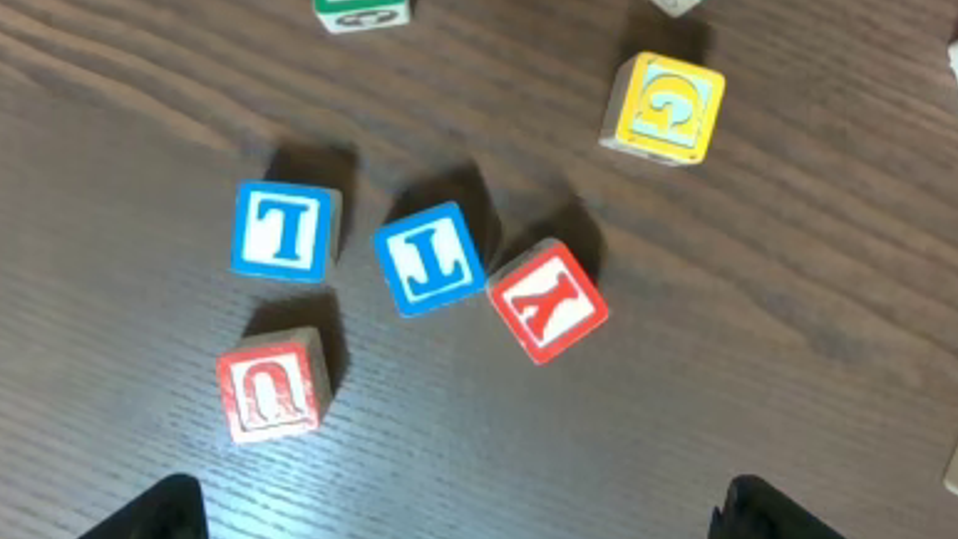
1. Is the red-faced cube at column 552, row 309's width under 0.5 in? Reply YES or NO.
NO.
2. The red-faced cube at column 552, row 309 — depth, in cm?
26.4 cm.
